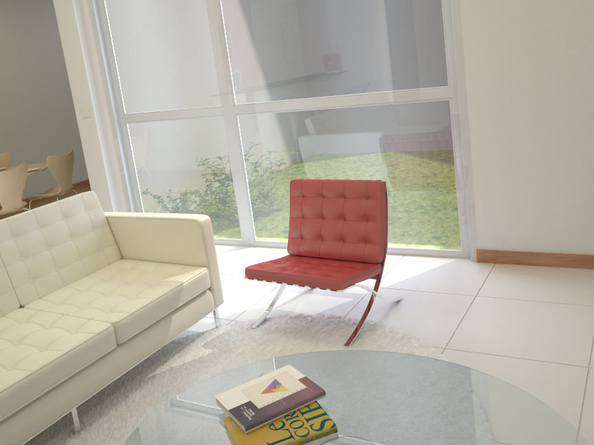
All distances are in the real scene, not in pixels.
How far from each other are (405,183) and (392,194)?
148 millimetres

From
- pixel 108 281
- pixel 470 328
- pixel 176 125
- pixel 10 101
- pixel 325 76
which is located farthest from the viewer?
pixel 10 101

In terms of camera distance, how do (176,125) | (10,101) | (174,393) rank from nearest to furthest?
(174,393), (176,125), (10,101)

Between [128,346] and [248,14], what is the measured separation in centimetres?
286

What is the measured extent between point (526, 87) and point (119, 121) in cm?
374

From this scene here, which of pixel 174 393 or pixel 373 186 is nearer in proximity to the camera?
pixel 174 393

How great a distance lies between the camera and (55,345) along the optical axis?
2956mm

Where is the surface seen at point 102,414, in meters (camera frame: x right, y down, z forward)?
(-0.97, 0.96, 3.13)

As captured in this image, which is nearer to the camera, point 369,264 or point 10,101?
point 369,264

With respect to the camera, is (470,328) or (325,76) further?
(325,76)

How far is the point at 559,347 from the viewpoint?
3.20 meters

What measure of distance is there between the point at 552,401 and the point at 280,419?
1.35 metres

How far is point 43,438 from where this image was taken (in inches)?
118

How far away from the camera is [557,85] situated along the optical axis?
3.83 m

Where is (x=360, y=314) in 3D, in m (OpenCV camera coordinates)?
(0.40, 0.57, 3.88)

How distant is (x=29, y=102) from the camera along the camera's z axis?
869cm

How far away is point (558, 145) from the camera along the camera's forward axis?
3.94 meters

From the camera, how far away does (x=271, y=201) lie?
527 cm

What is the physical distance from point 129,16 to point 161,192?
1.65m

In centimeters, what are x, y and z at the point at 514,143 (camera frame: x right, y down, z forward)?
(146, -53, 407)

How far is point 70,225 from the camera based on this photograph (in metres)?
3.85

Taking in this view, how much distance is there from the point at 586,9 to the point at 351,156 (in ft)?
6.29

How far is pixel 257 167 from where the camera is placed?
524 centimetres
